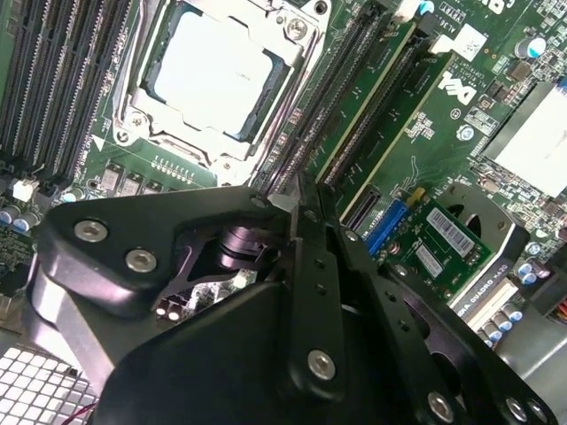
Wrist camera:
- Can you tell me whether the spot at column 70, row 222 or the spot at column 103, row 34 is closer to the camera? Tell me briefly.
- Going with the spot at column 70, row 222.
- What distance separates the spot at column 284, row 166 from the camera, in cm? Tell me briefly.
- Maybe 18.0 cm.
- For this image, determine the depth of the spot at column 508, row 54. Measure in cm. Answer in a sentence.
- It's about 16.1 cm away.
- Need depth of the spot at column 490, row 274 from the camera. Measure in cm. Answer in a sentence.
- I'd estimate 12.8 cm.
